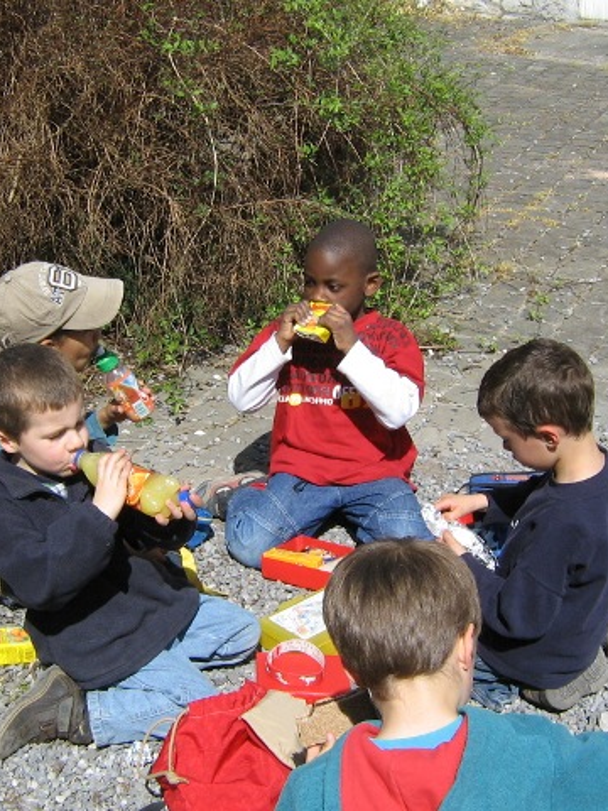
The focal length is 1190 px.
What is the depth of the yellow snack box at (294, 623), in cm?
386.3
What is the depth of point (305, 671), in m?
3.557
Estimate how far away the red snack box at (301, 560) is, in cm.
430.5
